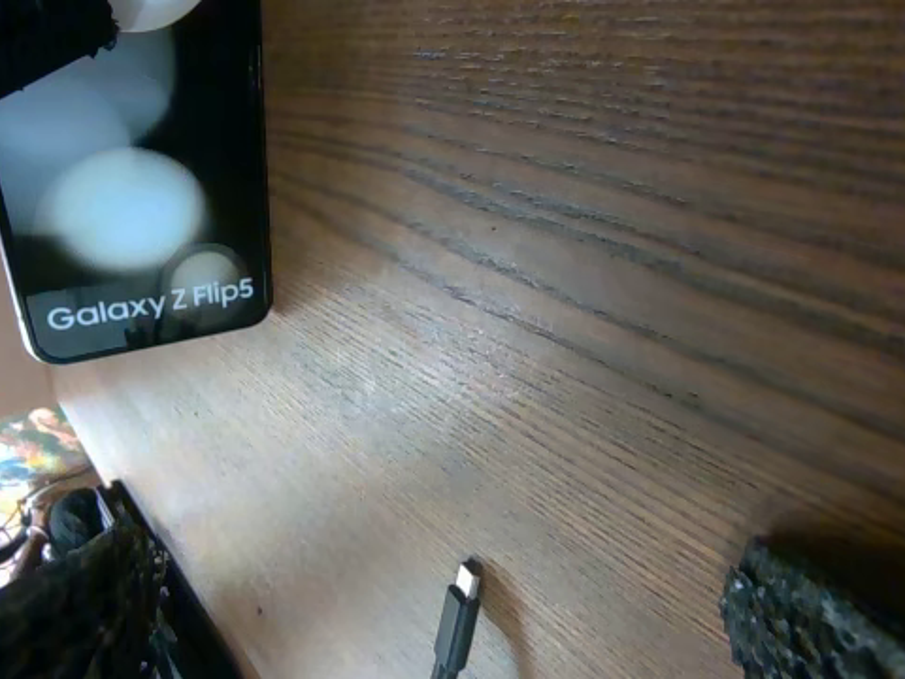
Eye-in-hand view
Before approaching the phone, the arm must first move 9.3 cm left and 4.9 cm up.
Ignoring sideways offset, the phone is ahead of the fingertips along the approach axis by 10.3 cm.
